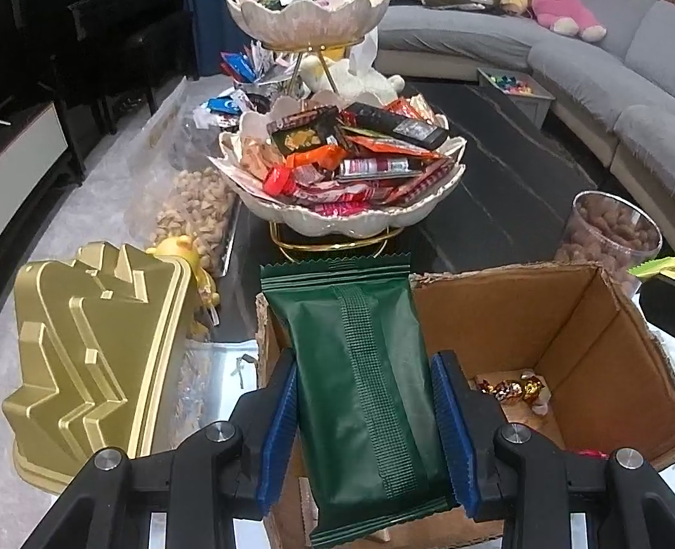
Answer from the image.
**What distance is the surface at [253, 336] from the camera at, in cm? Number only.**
38.4

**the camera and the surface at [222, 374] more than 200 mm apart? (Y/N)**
Y.

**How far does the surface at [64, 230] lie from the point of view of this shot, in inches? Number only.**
46.2

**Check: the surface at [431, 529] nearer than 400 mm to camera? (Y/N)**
Y.

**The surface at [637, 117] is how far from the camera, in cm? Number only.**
85.6

